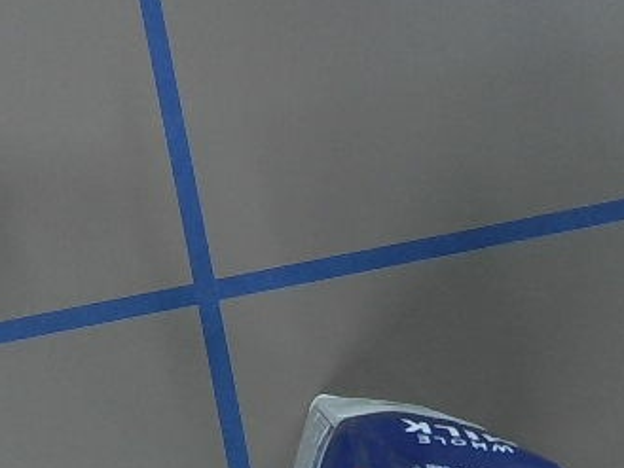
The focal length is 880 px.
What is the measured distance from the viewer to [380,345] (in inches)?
16.37

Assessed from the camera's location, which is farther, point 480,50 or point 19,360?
point 480,50

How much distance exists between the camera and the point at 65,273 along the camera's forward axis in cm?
41.0

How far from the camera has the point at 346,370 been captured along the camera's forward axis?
41.3 cm

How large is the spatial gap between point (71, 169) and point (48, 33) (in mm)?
69

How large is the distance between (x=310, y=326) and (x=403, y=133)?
0.10 meters

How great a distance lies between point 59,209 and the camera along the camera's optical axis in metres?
0.41

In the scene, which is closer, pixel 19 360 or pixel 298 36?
pixel 19 360

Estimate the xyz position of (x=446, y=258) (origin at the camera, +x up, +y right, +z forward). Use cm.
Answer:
(-1.2, 6.4, 42.3)

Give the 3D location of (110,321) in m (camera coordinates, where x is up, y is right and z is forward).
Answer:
(-0.041, -0.094, 0.409)

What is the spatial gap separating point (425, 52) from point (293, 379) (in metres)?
0.17

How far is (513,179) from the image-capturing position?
431 millimetres

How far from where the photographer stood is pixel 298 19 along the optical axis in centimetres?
43.4

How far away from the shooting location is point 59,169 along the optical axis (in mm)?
417

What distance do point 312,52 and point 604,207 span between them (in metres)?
0.16

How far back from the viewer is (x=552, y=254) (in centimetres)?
42.7

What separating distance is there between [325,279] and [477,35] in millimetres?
143

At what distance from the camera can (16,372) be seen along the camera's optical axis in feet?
1.32

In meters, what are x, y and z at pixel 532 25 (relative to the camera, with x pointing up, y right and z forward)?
(0.103, 0.108, 0.442)

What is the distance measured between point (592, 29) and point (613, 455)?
206 mm
